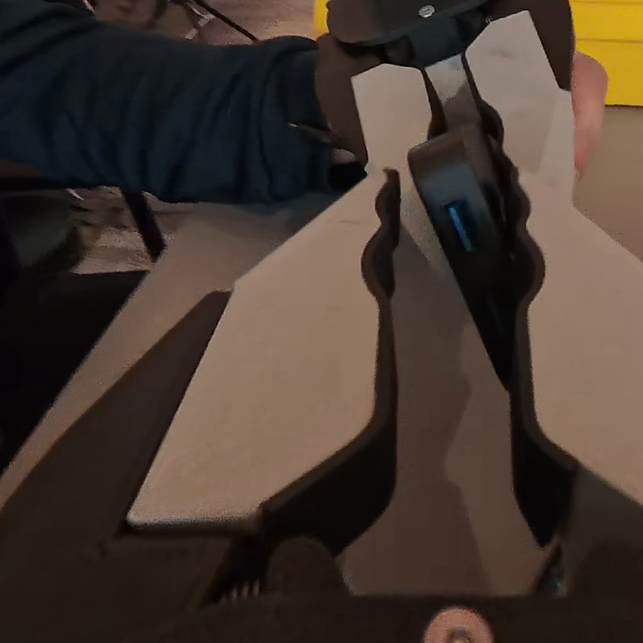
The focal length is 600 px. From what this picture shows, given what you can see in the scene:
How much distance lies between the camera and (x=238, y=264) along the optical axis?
1.119ft

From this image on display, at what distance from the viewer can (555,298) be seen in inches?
3.49

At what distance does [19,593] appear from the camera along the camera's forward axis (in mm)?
69

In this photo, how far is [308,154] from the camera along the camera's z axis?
0.352 metres

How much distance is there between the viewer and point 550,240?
100 millimetres

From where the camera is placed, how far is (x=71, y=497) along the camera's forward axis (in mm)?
76

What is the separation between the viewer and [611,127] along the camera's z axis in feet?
1.205
